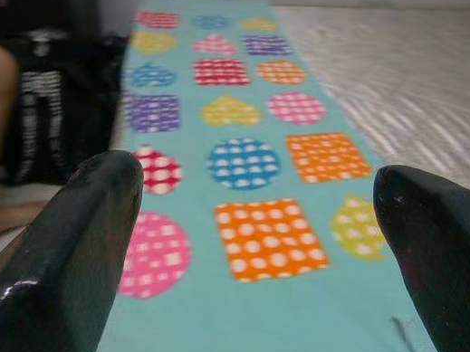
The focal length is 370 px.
Does the orange dotted square seen at (269, 239) have a width larger than 8 centimeters? Return a boolean.
Answer: true
